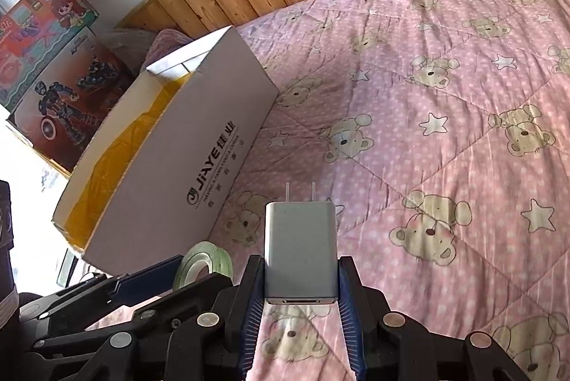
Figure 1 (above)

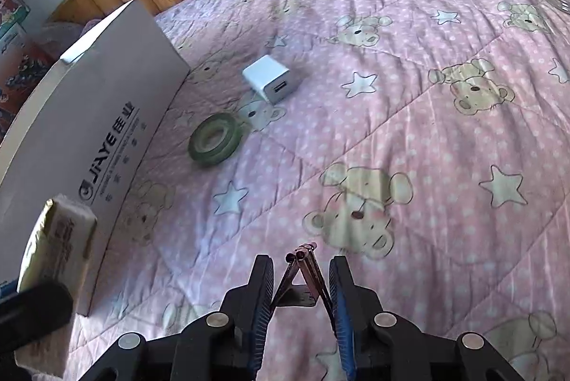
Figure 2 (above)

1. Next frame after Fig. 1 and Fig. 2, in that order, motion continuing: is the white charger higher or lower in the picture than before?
higher
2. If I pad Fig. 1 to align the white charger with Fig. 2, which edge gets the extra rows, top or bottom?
bottom
